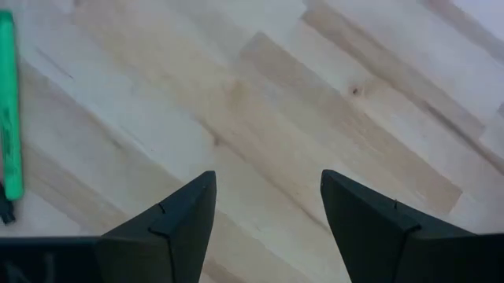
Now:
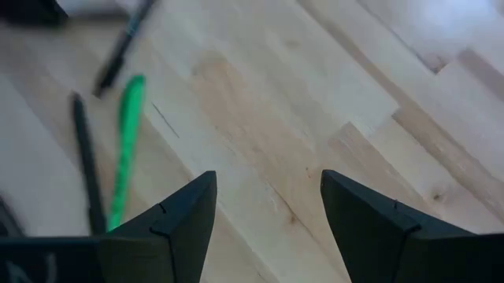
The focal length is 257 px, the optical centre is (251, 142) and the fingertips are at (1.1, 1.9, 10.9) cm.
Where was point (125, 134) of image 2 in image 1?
[1, 83]
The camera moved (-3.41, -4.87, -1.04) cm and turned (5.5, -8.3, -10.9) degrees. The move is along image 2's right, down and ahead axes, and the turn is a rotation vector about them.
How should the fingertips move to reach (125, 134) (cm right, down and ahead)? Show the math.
Match in image 1: (1, 83)
Lens distortion: small
Corrected for the turn = (1, 83) rotated by (-5.5, 8.3, 10.9) degrees = (80, 77)
Shift in y = 77 - 134 = -57 px
Pixels from centre = 77 - 142 = -65 px
Depth = (focal length * move down - pixels from centre * move ahead) / shift = (257 * (-4.87) - (-65) * (-1.04)) / (-57) = (-1251.59 - 67.6) / (-57) = -1319.19 / (-57) = 23.1 cm
Right of the camera = (x - centre x) * depth / focal length = (125 - 251) * 23.1 / 257 = -11.3 cm
Down from the camera = (y - centre y) * depth / focal length = (134 - 142) * 23.1 / 257 = -0.7 cm
Offset = (right, down, depth) - fingertips = (-11.3, -0.7, 23.1) - (1.1, 1.9, 10.9) = (-12.4, -2.6, 12.2) cm
Between the fingers? no
